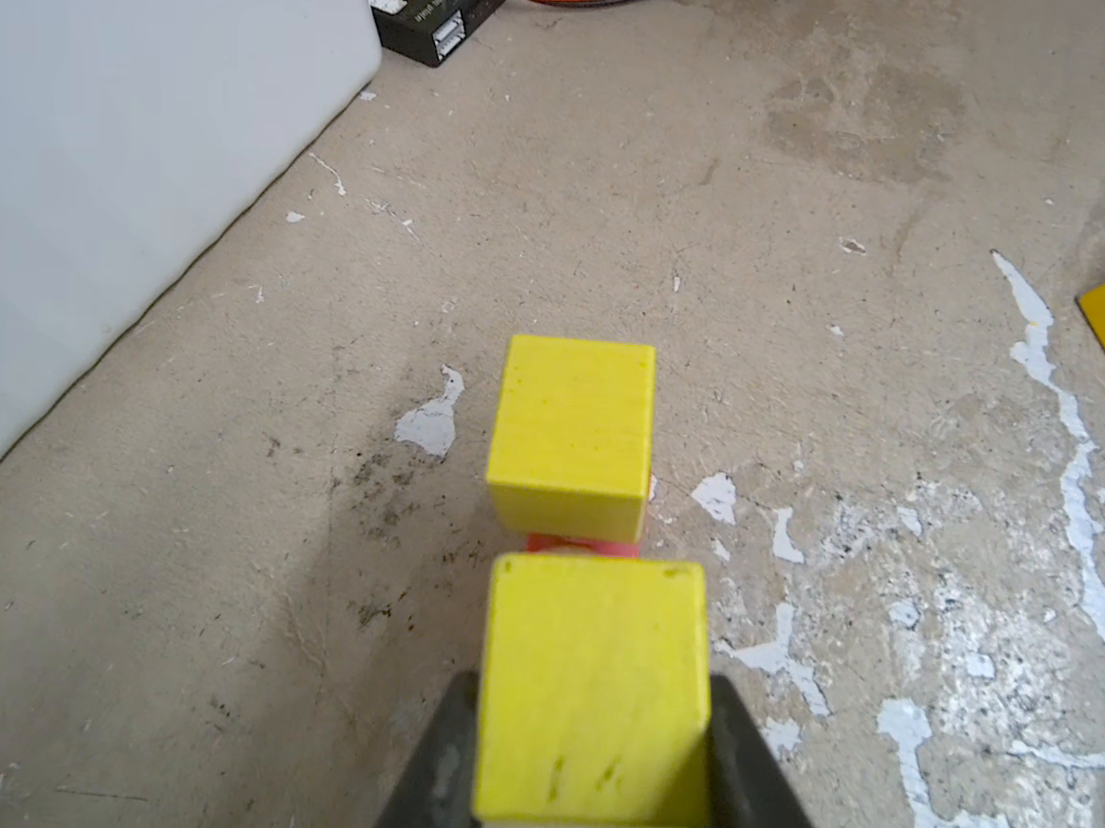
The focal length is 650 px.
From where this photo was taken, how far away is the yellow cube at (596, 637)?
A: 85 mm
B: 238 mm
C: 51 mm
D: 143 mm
A
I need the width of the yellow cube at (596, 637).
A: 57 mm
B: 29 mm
B
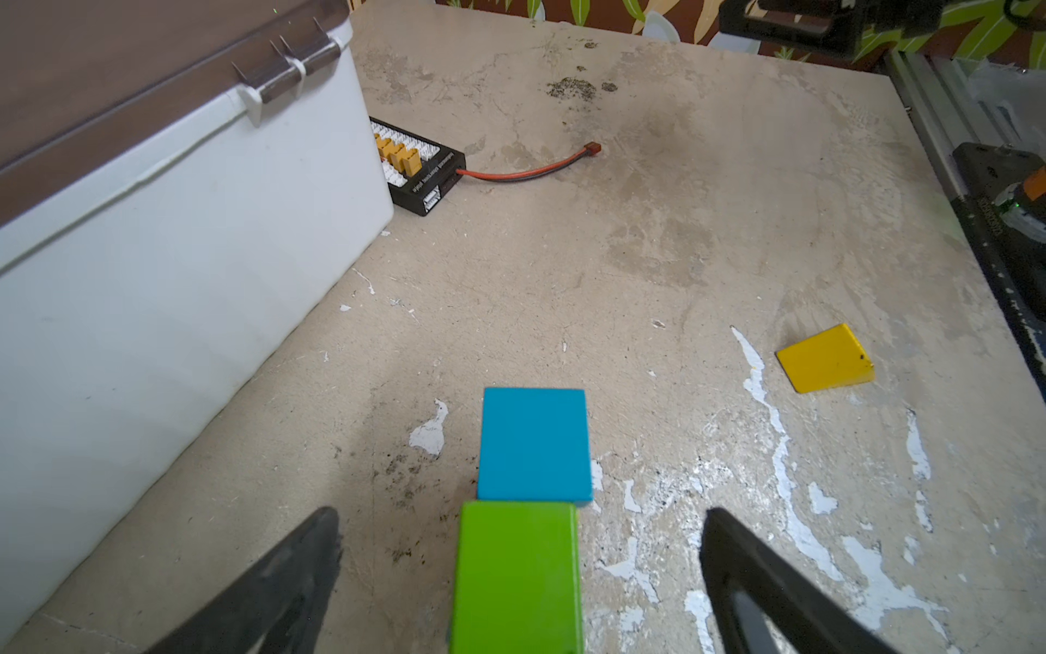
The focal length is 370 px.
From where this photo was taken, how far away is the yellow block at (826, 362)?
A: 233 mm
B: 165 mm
A
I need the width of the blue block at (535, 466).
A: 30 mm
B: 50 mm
A
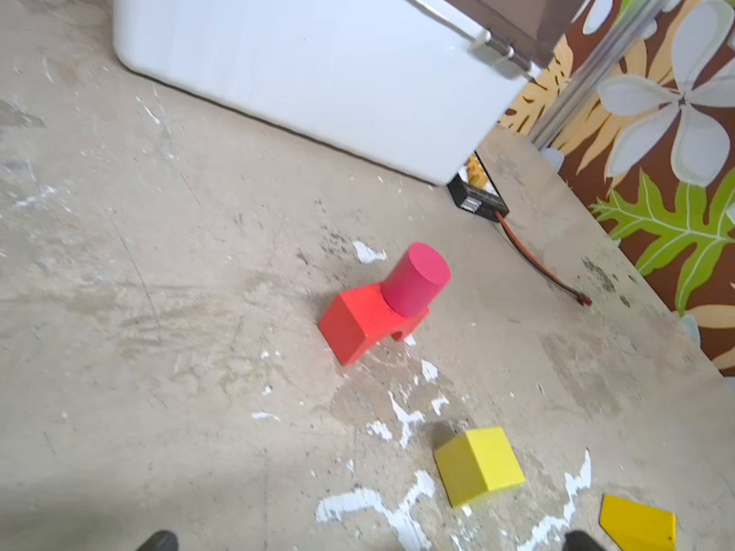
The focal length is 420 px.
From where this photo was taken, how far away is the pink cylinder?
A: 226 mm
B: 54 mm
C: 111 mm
A
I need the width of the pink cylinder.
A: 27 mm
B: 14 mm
A
